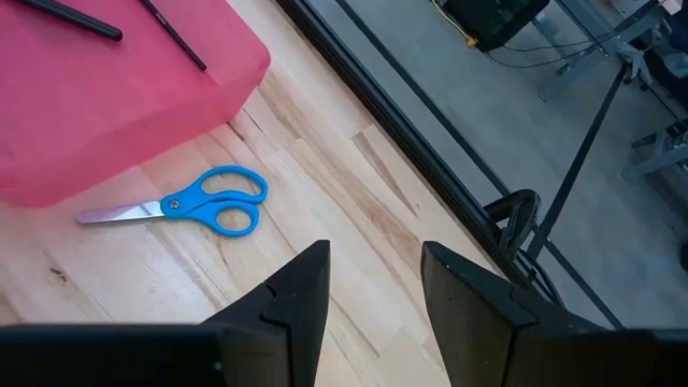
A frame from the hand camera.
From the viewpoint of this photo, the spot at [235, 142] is 29.4 centimeters away.
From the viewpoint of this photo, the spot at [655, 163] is 266.0 centimeters away.
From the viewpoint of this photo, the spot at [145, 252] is 22.9 centimeters away.
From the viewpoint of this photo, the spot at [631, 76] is 378.5 centimeters away.
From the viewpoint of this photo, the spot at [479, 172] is 194.2 centimeters away.
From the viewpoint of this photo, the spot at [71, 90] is 24.8 centimeters away.
